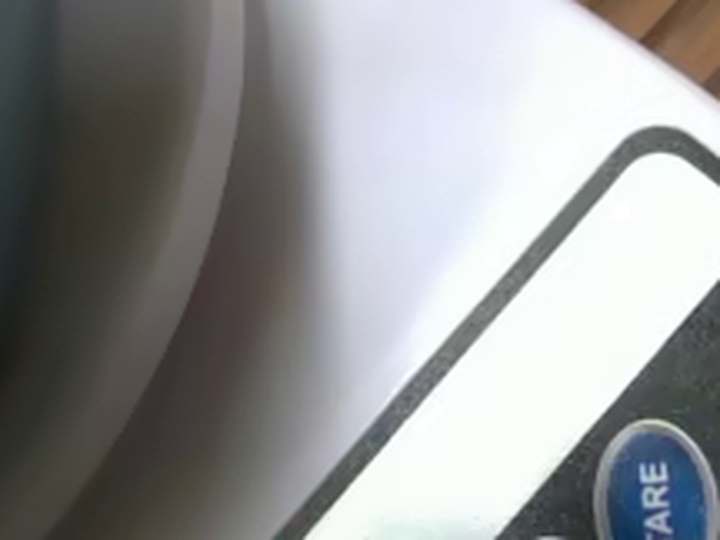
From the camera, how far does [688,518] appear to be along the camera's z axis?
0.096m

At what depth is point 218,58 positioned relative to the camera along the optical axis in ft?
0.371

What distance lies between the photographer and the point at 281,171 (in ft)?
0.362

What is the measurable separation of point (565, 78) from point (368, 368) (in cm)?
3.5

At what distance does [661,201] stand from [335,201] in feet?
0.104

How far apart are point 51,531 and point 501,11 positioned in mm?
68

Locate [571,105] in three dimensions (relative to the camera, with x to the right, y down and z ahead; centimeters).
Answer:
(2.1, -1.6, 10.7)

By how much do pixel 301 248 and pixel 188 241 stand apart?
0.011m

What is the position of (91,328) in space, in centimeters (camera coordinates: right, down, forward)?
(-2.6, 0.6, 10.4)

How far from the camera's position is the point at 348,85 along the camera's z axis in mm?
112

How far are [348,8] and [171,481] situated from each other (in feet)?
0.169

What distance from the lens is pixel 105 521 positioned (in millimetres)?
104

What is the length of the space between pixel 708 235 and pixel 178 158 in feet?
0.171

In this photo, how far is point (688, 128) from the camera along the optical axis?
0.105 m

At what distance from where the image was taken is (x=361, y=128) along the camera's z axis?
0.362 feet

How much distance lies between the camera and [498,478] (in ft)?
0.327

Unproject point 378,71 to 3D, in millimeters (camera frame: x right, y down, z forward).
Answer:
(2, -20, 112)

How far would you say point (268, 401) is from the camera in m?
0.105
